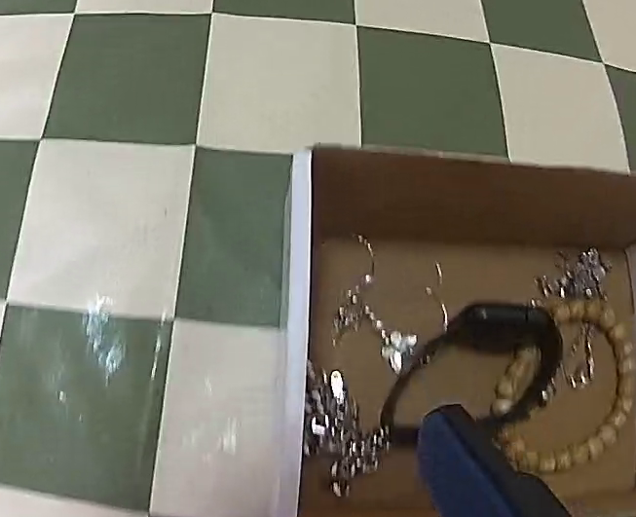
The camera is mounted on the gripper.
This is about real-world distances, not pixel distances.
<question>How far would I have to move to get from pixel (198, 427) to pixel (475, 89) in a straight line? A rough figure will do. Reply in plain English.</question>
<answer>Going straight from pixel (198, 427) to pixel (475, 89) covers 210 mm.</answer>
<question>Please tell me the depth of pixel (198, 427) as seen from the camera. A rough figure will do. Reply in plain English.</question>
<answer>The z-distance from the camera to pixel (198, 427) is 227 mm.</answer>
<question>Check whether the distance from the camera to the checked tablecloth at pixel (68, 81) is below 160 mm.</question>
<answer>No</answer>
